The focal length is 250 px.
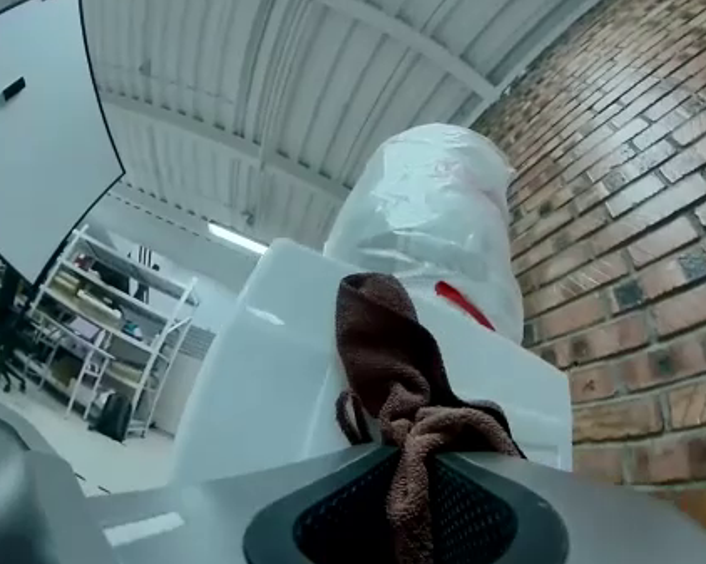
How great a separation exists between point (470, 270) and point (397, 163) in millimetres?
198

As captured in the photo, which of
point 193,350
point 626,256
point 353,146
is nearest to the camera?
point 626,256

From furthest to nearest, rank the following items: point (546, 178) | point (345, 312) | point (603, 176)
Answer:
point (546, 178), point (603, 176), point (345, 312)

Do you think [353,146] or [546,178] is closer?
[546,178]

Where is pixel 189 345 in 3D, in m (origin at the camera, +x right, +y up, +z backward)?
(-2.677, -0.938, -3.833)

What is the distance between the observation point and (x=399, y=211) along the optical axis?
264 millimetres

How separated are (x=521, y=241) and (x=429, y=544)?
629mm

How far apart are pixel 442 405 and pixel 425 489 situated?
3.7 cm

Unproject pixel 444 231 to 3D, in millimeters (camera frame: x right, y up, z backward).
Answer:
(87, 51, -237)

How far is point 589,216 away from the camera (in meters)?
0.353

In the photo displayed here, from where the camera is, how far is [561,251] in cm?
39.6

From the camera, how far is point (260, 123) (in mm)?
2226

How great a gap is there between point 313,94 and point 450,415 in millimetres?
2460

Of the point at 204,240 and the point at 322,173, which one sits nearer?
the point at 322,173

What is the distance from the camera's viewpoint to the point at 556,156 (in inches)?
20.13

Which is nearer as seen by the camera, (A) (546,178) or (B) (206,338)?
(A) (546,178)

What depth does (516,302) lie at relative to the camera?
0.238 metres

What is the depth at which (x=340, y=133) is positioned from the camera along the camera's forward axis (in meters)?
2.141

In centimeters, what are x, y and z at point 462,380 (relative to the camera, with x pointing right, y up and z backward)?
(6.3, -5.7, -13.0)

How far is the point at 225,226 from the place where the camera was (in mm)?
3074

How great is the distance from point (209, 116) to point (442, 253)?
302.9 cm

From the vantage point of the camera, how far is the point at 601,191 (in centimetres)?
34.2

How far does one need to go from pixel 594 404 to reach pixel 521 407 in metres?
0.236
